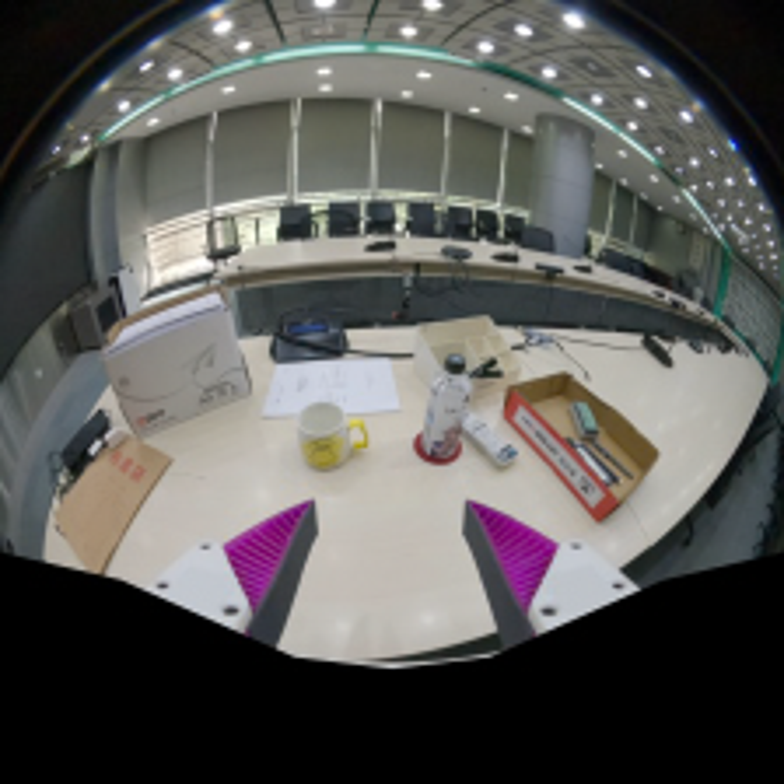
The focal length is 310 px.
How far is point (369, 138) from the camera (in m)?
3.791
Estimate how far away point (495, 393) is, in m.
0.704
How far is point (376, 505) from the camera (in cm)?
45.8
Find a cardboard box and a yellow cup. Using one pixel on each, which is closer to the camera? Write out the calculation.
Cardboard box: at (533, 421), depth: about 55.9 cm
Yellow cup: at (334, 449), depth: about 48.6 cm
Compare the depths: 48.6 < 55.9
Answer: yellow cup
